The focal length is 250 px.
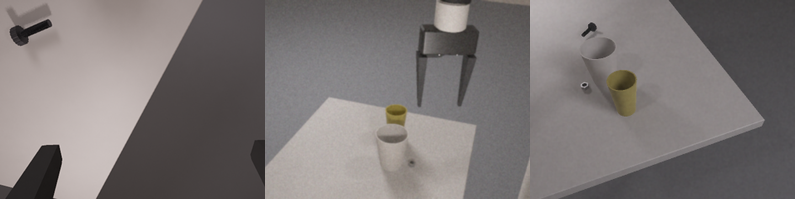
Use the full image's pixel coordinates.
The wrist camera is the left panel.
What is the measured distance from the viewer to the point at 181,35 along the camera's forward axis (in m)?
0.386

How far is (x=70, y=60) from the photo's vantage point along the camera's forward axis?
16.15 inches

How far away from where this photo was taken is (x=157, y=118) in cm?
136.3

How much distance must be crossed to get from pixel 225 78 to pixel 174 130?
401 mm

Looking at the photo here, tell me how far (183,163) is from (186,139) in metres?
0.200

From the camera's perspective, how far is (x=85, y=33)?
38.7cm

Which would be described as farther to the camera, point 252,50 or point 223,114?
point 223,114

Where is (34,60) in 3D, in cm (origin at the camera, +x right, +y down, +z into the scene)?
(-16.1, -6.4, 41.2)

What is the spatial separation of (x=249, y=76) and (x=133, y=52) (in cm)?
100.0

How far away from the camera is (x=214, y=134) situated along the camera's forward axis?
1.419 metres

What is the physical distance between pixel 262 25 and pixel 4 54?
41.76 inches

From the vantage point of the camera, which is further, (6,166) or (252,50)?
(252,50)

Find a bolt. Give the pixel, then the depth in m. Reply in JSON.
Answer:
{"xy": [23, 33], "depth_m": 0.368}

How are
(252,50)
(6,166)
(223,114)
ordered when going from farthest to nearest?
(223,114) → (252,50) → (6,166)

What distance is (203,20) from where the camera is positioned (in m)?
1.075

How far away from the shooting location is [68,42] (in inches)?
15.51

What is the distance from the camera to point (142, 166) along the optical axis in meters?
1.564

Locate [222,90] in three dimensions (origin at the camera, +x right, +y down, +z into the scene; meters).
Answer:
(0.460, -0.046, 1.262)
